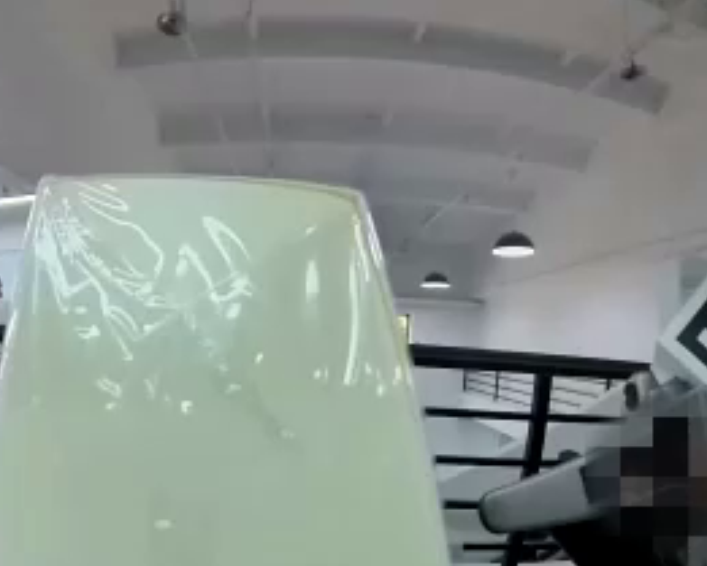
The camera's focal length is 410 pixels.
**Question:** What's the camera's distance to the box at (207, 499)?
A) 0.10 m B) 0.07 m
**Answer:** B

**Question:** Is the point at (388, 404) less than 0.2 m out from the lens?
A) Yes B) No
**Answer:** A

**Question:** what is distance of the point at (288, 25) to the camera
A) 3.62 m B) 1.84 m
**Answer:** A

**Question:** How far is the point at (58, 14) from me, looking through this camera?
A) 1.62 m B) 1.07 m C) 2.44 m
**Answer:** C

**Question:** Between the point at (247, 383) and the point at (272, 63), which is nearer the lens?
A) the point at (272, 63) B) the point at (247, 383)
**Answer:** B

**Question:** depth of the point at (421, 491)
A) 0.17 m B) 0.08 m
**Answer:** B

